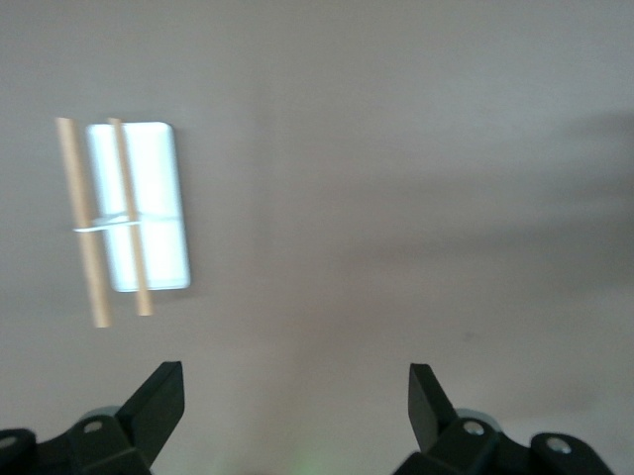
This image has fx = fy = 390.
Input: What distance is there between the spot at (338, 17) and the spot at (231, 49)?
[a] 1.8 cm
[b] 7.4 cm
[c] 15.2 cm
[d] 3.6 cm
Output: c
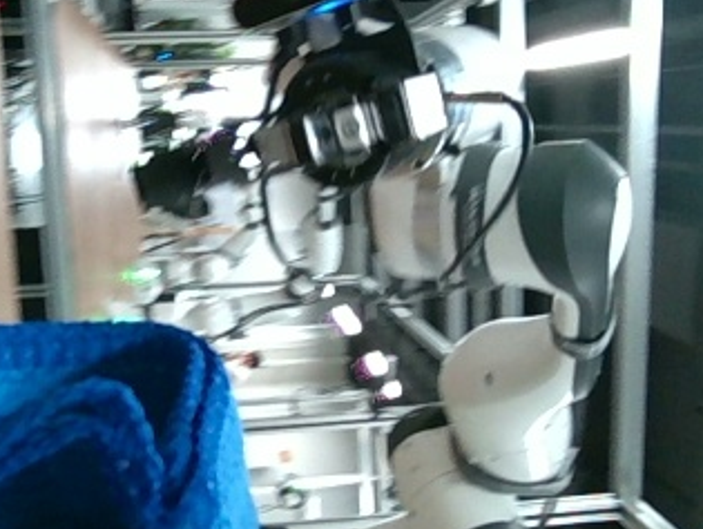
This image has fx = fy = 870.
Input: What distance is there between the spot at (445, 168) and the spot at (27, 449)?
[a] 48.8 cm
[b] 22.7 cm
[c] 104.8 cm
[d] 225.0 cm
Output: a
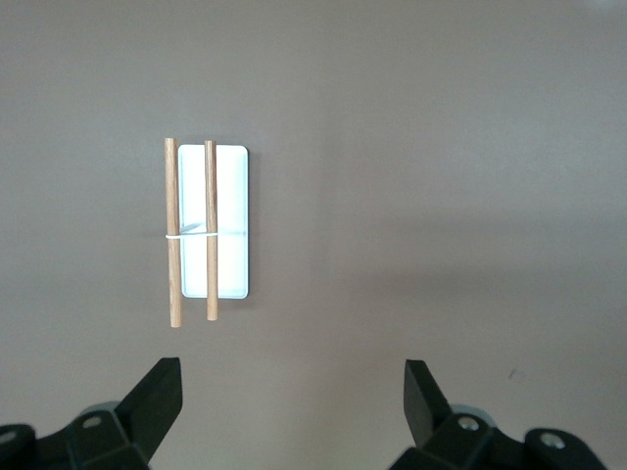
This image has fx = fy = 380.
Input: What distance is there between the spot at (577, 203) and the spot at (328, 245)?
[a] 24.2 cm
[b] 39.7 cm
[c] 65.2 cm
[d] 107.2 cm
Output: b
